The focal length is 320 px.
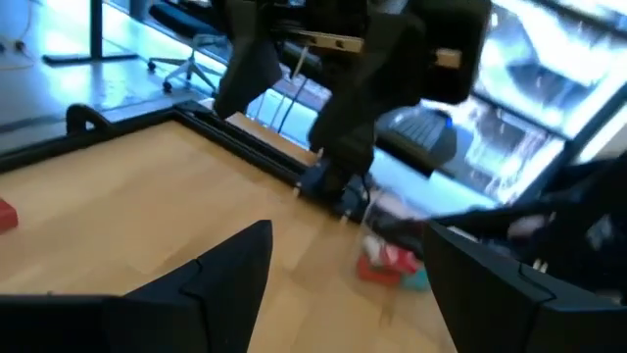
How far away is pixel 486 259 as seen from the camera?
76 millimetres

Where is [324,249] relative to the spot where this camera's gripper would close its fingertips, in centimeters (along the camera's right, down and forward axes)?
(0.4, 9.6, 41.5)

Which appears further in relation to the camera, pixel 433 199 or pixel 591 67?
pixel 591 67

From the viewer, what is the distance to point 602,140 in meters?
2.642

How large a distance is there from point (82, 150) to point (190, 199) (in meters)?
0.185

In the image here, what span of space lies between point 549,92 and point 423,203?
111.41 inches

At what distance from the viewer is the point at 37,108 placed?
72.29 inches

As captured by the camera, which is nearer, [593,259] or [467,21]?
[467,21]

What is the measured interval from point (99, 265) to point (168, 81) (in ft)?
9.120

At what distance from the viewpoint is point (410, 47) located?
16.6 centimetres

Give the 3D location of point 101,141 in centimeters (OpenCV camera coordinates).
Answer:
(-36.0, -6.3, 52.5)

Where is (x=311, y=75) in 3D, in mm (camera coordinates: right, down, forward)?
(-16, -318, 963)

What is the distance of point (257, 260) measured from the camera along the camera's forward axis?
88 millimetres

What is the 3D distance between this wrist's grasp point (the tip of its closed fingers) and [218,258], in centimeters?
4.8

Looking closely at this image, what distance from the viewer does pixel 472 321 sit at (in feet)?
0.250

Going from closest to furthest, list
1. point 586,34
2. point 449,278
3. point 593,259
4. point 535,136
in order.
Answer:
1. point 449,278
2. point 593,259
3. point 586,34
4. point 535,136

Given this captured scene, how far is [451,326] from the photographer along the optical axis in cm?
8.6

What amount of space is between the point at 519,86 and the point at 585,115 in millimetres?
602

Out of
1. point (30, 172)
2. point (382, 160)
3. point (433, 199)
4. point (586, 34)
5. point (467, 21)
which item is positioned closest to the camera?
point (467, 21)

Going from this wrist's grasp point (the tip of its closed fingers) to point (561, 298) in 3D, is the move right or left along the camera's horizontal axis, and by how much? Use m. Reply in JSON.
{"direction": "right", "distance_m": 0.035}

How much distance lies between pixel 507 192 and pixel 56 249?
368.1 centimetres

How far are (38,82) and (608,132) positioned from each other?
429.0 centimetres

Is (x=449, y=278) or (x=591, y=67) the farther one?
(x=591, y=67)

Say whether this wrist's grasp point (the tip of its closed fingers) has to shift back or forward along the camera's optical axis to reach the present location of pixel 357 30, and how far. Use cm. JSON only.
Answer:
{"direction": "forward", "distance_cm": 8.8}

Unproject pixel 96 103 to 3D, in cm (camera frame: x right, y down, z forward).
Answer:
(-147.0, -50.9, 209.8)

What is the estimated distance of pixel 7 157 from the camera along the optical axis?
0.412m

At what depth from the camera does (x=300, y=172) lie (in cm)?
66.1
